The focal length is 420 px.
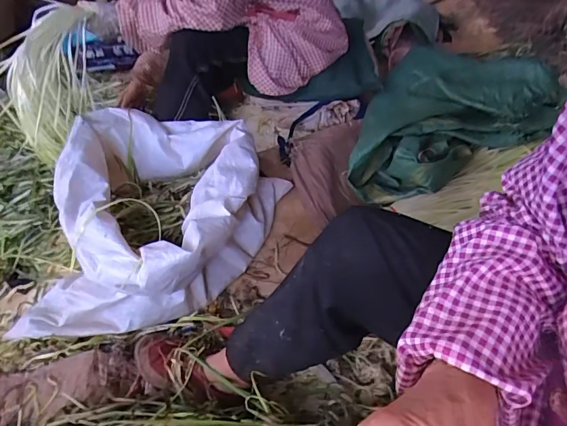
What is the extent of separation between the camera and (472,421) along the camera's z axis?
9.19 inches

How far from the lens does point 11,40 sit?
1.780m

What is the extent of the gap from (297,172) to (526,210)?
73.1 cm

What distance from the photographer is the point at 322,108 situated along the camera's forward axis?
1127 mm

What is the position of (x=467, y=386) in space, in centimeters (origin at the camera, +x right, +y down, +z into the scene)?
(11.1, 10.5, 24.9)

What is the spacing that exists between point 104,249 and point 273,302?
329 millimetres

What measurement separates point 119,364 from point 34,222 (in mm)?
540

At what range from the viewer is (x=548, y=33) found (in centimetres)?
139.4

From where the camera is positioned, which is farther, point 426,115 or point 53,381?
point 426,115

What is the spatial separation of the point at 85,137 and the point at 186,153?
204 mm

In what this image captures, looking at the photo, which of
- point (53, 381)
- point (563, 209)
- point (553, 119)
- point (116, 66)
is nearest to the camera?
point (563, 209)

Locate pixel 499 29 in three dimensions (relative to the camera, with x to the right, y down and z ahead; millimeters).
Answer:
(860, -729, 1638)

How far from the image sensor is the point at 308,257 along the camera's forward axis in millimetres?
513

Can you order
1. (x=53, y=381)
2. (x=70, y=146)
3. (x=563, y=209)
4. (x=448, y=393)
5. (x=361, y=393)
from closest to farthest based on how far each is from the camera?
(x=448, y=393) → (x=563, y=209) → (x=361, y=393) → (x=53, y=381) → (x=70, y=146)

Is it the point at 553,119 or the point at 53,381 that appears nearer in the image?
the point at 53,381

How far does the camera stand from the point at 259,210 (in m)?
0.929

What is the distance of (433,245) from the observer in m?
0.452

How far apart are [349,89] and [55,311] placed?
83.0 centimetres

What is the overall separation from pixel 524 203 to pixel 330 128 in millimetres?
784

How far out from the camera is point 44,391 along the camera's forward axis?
0.759m

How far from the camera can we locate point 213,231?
2.409 ft

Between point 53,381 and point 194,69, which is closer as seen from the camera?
point 53,381

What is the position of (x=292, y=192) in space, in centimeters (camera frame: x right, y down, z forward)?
(2.2, -5.0, 101.5)
